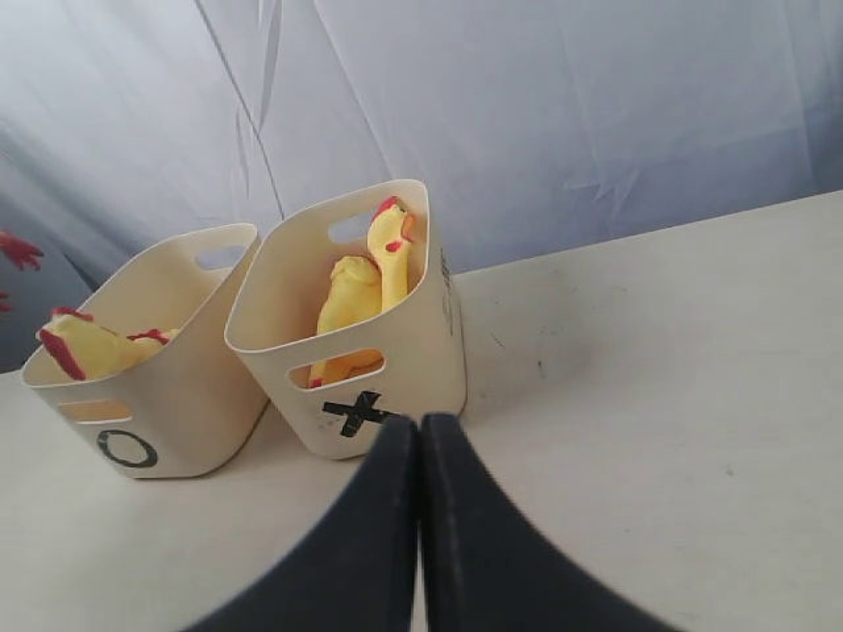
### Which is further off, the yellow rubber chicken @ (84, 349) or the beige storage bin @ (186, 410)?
beige storage bin

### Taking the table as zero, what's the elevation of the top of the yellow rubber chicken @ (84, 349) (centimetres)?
22.3

